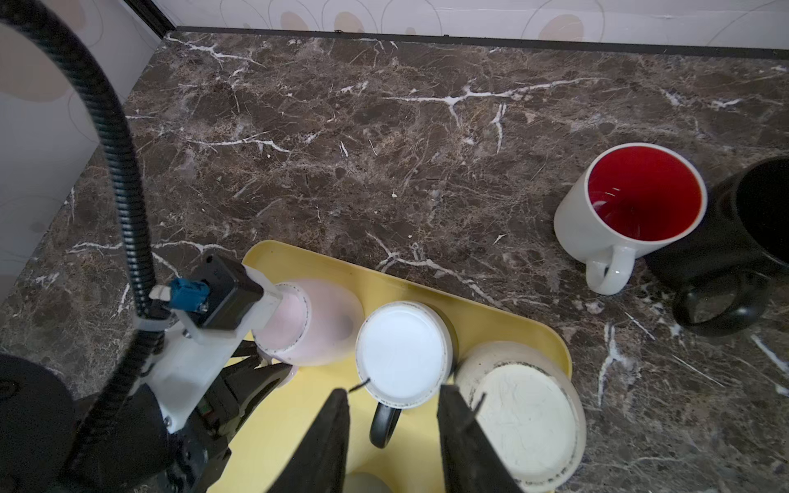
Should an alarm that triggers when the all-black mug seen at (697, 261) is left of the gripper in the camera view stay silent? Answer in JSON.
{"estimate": "yes"}

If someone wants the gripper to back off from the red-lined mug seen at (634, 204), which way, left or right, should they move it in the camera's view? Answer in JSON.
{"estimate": "left"}

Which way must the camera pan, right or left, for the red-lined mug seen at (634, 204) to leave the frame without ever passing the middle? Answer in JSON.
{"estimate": "left"}

